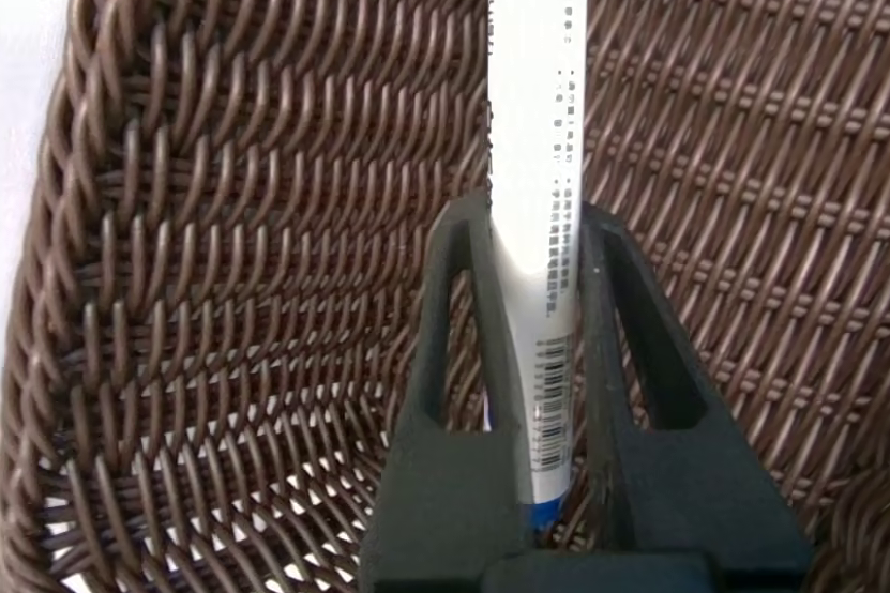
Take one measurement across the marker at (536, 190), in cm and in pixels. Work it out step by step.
Actual size ≈ 1.5 cm
Endpoints: (490, 190), (581, 191)
Size in pixels = √((581 − 490)² + (191 − 190)²) = 91 px
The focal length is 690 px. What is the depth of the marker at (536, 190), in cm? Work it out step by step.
Depth = focal length × actual size / size in pixels = 690 × 1.5 / 91 = 11.4 cm
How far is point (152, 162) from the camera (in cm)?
14.0
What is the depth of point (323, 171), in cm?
17.3
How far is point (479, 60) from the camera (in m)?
0.193
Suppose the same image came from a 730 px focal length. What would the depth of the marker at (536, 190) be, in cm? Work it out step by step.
Depth = focal length × actual size / size in pixels = 730 × 1.5 / 91 = 12.0 cm
